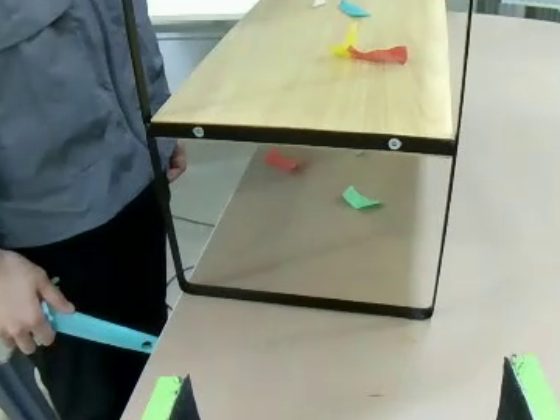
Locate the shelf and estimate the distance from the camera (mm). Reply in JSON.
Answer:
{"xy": [304, 63], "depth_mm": 426}

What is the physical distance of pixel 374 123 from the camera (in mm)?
345

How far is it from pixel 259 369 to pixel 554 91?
60.2cm

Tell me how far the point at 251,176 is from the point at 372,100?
0.250 m

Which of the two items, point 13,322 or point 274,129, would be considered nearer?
point 274,129

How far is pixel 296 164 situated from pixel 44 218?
10.99 inches

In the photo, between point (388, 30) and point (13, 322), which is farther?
point (13, 322)

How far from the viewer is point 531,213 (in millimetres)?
518

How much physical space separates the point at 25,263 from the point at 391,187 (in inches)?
15.63

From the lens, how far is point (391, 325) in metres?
0.420

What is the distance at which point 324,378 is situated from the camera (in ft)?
1.265

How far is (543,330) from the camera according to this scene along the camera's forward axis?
402mm

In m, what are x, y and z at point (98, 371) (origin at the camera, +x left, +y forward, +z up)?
(0.278, 0.810, -0.244)

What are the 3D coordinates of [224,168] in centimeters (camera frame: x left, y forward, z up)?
(20.9, 212.3, 15.5)

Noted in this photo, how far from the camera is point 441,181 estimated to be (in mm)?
571

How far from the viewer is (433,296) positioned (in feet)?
1.356

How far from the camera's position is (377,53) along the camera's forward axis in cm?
42.7

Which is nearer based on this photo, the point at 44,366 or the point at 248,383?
the point at 248,383
